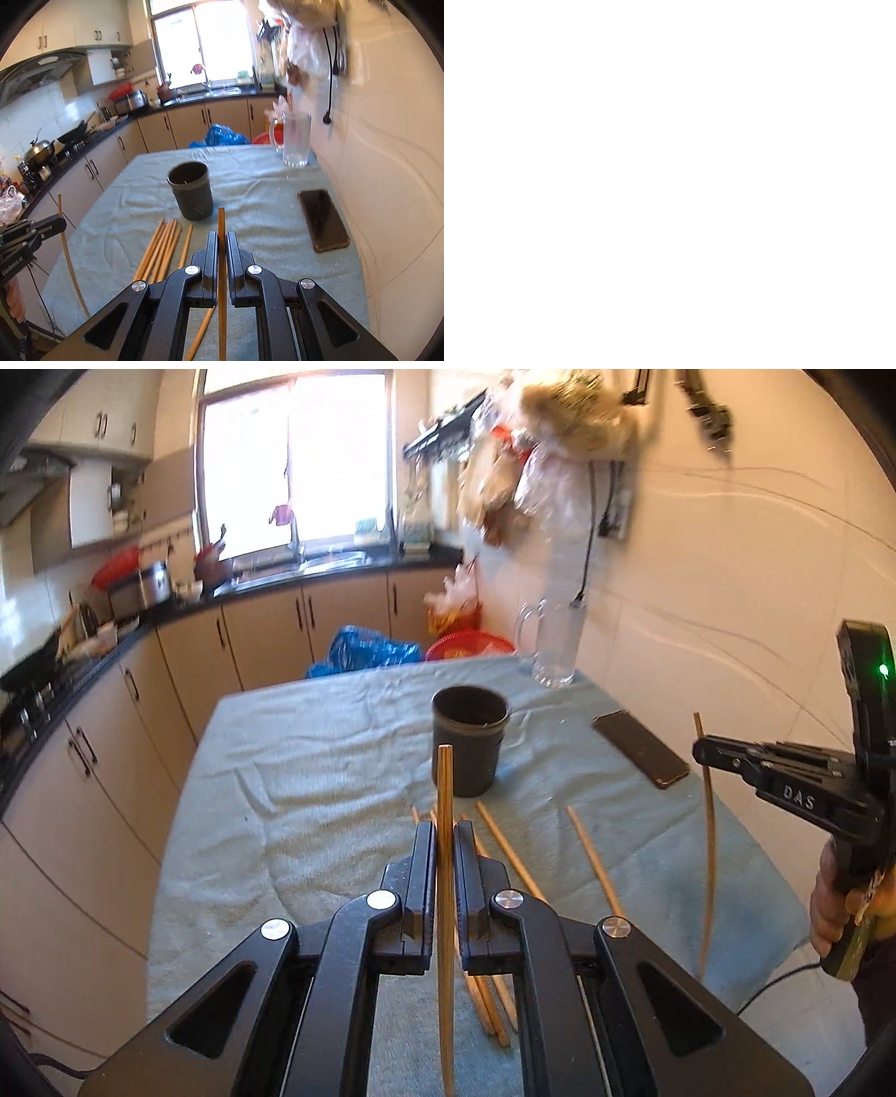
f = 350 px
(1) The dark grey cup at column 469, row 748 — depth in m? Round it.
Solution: 0.34 m
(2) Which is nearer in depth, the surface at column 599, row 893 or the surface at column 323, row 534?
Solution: the surface at column 599, row 893
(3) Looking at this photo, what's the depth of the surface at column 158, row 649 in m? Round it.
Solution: 1.09 m
